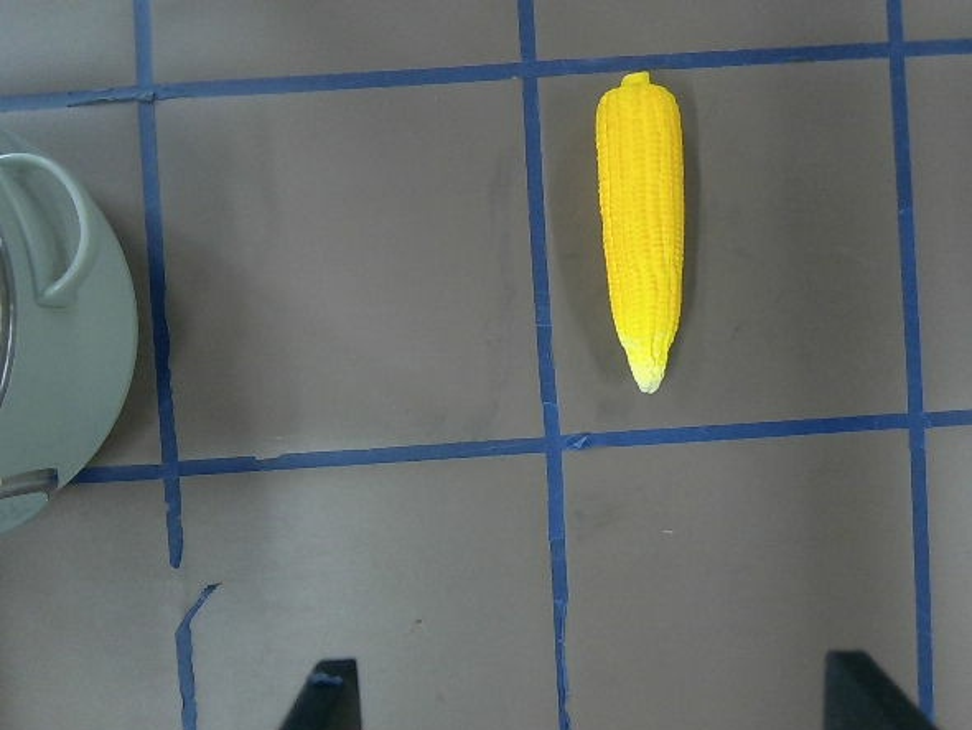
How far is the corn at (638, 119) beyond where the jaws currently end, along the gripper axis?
30.4 centimetres
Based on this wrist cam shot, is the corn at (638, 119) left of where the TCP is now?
nope
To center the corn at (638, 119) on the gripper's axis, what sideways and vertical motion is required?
4.8 centimetres to the right, then 18.9 centimetres up
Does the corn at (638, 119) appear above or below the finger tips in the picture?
above
